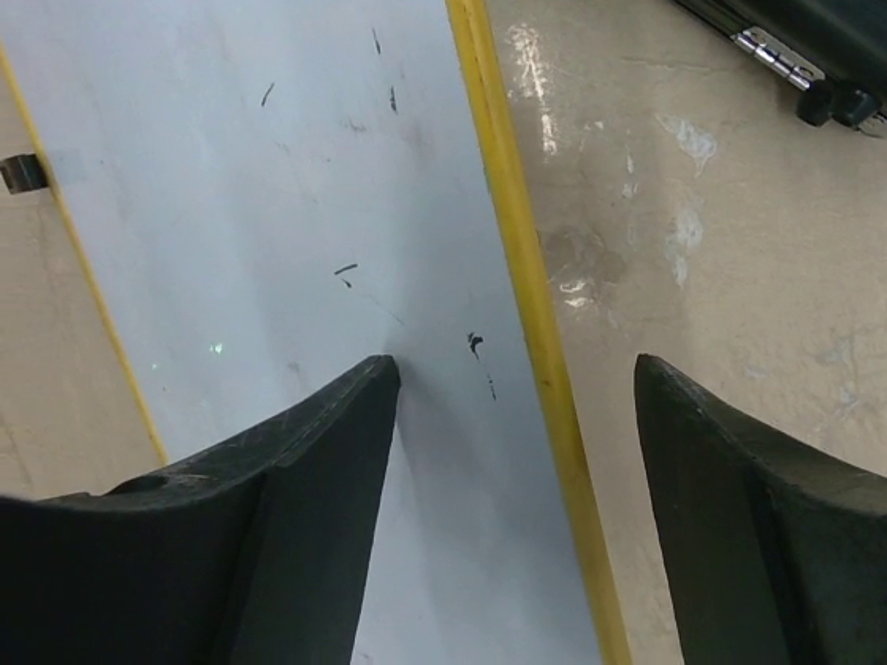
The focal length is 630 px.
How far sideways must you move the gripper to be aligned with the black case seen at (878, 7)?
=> That's 111 millimeters right.
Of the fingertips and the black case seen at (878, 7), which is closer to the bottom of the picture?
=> The fingertips are nearer the bottom of the picture than the black case seen at (878, 7).
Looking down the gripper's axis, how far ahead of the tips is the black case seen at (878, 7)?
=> About 107 millimeters, forward only.
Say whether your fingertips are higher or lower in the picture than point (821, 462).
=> In the picture, the fingertips appear higher than point (821, 462).
